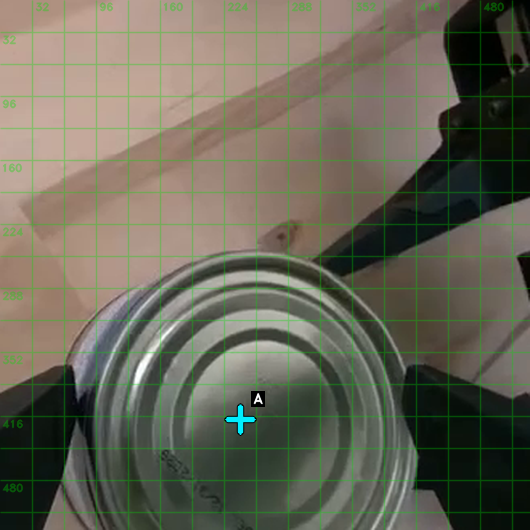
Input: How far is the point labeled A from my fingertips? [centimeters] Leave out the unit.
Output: 1.0
